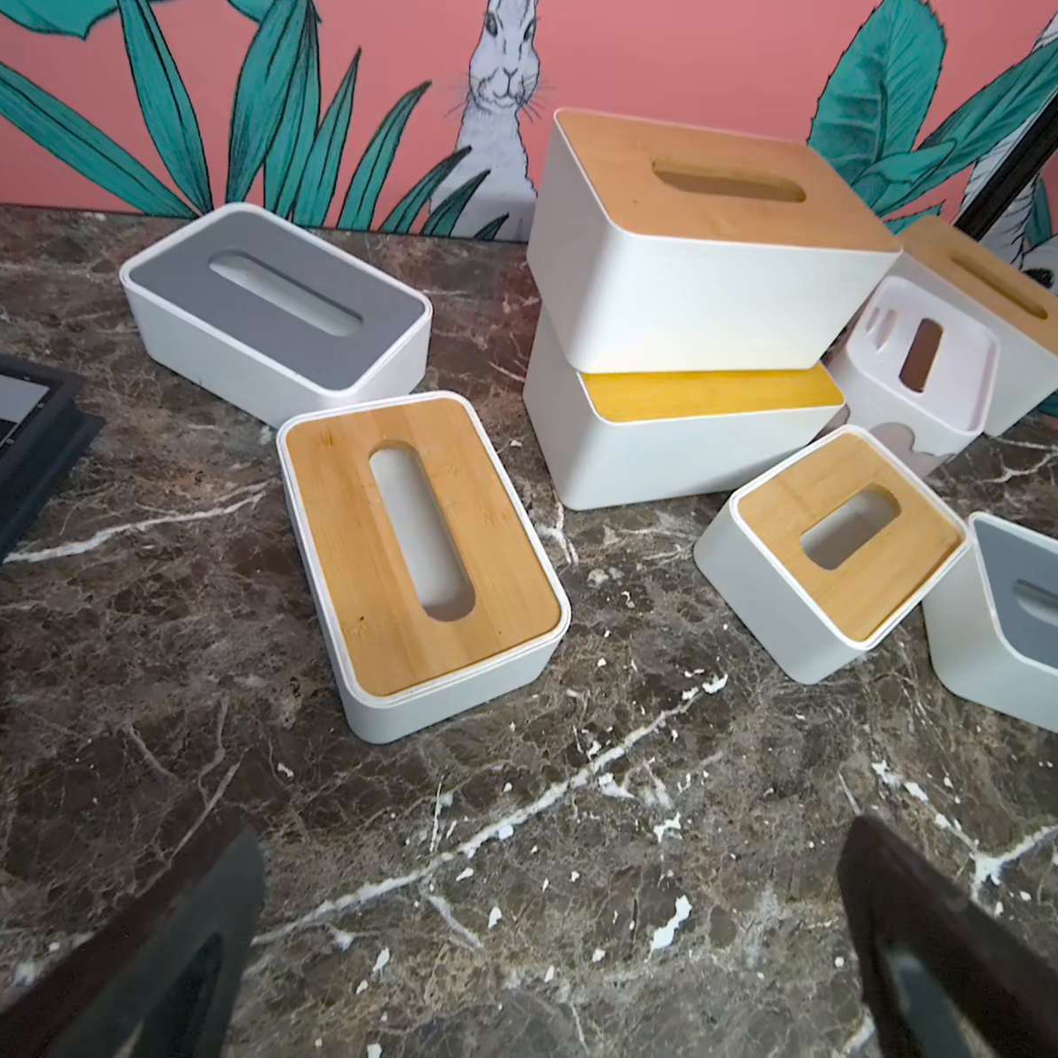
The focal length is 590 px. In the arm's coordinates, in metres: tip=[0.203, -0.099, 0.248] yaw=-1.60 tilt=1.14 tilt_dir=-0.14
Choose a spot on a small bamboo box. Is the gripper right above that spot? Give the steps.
Small bamboo box: at (444, 607)
Going straight down, the gripper lands at: (422, 951)
Error right in the picture ≈ -0.009 m (as if seen from straight overhead; perspective puts the point's pixel right of the landing spot)
Error up in the picture ≈ 0.141 m
Picture right, in the arm's axes = (cos(yaw), sin(yaw)) = (cos(-1.60), sin(-1.60)) = (-0.029, -1.000)
Picture up, in the arm's axes = (-sin(yaw), cos(yaw)) = (1.000, -0.029)
Move = error right * picture right + error up * picture up = -0.009 * (-0.029, -1.000) + 0.141 * (1.000, -0.029) = (0.141, 0.005) m
Goal = tip + move = (0.203, -0.099) + (0.141, 0.005) = (0.344, -0.094) m
Distance to move = sqrt(0.141^2 + 0.005^2) = 0.141 m
Lined up (within 0.02 m)? 0.141 >= 0.02, so no
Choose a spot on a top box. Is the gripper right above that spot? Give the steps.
Top box: at (709, 251)
Going straight down, the gripper lands at: (422, 951)
Error right in the picture ≈ 0.104 m
Error up in the picture ≈ 0.281 m
Picture right, in the arm's axes = (cos(yaw), sin(yaw)) = (cos(-1.60), sin(-1.60)) = (-0.029, -1.000)
Picture up, in the arm's axes = (-sin(yaw), cos(yaw)) = (1.000, -0.029)
Move = error right * picture right + error up * picture up = 0.104 * (-0.029, -1.000) + 0.281 * (1.000, -0.029) = (0.278, -0.112) m
Goal = tip + move = (0.203, -0.099) + (0.278, -0.112) = (0.481, -0.211) m
Distance to move = sqrt(0.278^2 + (-0.112)^2) = 0.300 m
Lined up (within 0.02 m)? 0.300 >= 0.02, so no
